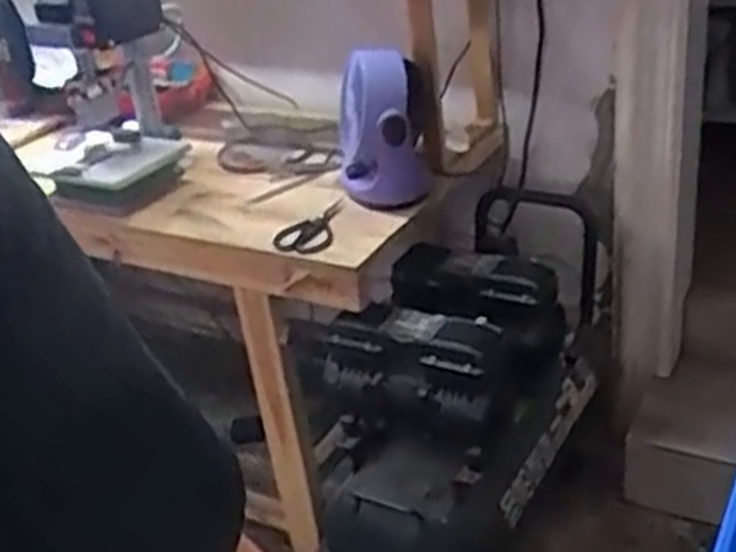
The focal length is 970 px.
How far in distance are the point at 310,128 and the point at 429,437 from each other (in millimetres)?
726

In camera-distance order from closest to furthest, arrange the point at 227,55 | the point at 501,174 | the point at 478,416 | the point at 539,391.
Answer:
the point at 478,416
the point at 539,391
the point at 501,174
the point at 227,55

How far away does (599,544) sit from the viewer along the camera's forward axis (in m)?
1.937

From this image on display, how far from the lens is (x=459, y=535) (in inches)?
66.65

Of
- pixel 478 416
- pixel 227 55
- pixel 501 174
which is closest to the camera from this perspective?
pixel 478 416

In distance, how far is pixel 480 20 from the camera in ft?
5.850

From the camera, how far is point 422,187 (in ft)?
5.234

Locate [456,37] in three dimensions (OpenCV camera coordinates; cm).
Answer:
(16.0, -43.4, 176.3)

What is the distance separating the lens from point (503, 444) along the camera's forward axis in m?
1.692

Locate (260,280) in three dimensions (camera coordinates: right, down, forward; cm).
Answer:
(-17.4, 0.8, 156.1)

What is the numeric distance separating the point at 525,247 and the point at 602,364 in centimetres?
30.6

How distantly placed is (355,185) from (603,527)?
0.866m

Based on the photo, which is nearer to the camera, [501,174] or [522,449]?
[522,449]

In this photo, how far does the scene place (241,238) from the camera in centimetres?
159.0

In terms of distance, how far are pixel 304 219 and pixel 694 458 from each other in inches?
33.90

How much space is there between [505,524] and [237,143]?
0.899 m

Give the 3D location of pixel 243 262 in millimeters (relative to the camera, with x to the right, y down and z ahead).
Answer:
(-202, -22, 1573)

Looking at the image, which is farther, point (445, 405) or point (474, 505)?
point (474, 505)

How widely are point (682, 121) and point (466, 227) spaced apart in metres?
0.467

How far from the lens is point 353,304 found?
1521 mm

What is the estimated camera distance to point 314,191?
1.725m

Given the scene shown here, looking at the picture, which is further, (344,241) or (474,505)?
(474,505)

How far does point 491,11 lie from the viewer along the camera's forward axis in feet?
5.750
